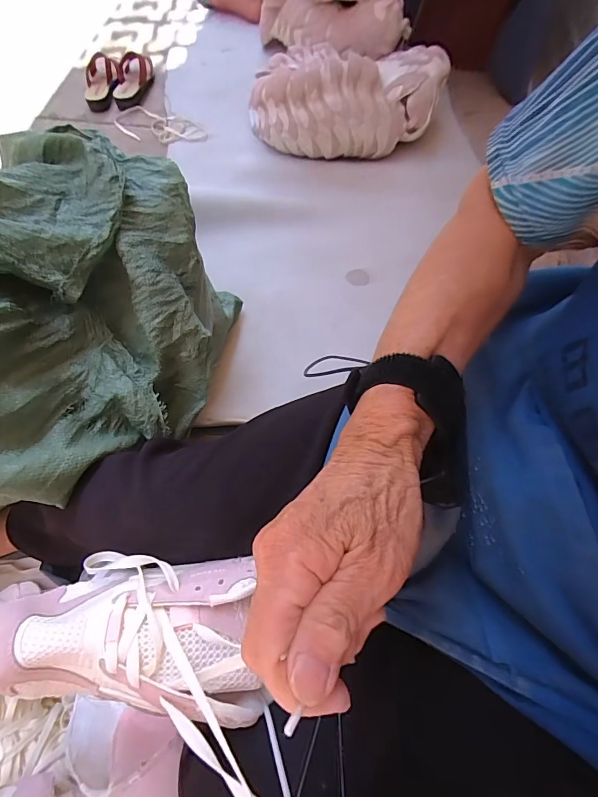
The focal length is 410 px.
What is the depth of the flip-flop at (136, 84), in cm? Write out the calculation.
Opposite edges: (133, 51), (122, 111)
Real span ≈ 17.5 cm
Span in the image = √((133 − 122)² + (111 − 51)²) = 61 px
Depth = focal length × real span ÷ span in the image = 410 × 17.5 ÷ 61 = 117.6 cm
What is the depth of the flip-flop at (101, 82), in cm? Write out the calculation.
Opposite edges: (102, 52), (100, 113)
Real span ≈ 17.4 cm
Span in the image = √((102 − 100)² + (113 − 52)²) = 61 px
Depth = focal length × real span ÷ span in the image = 410 × 17.4 ÷ 61 = 117.0 cm
